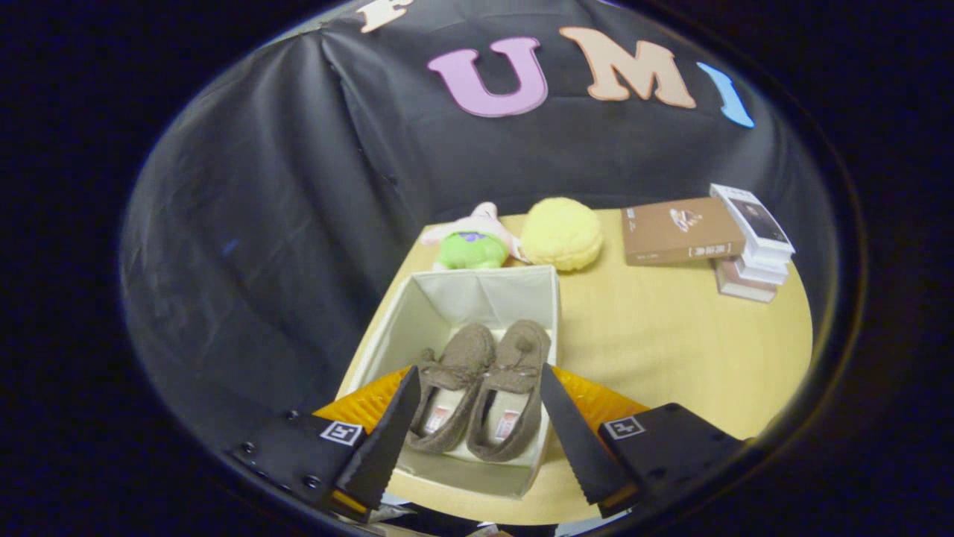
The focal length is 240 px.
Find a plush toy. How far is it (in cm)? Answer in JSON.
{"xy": [478, 243], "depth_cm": 46.0}
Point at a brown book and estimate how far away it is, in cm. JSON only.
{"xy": [680, 230], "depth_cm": 36.5}
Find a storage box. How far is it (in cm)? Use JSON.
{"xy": [445, 299], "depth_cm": 36.1}
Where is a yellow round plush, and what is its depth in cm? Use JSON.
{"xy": [561, 241], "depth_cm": 41.4}
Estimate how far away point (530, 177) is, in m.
0.682
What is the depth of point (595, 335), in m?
0.363
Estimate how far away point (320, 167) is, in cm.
53.7
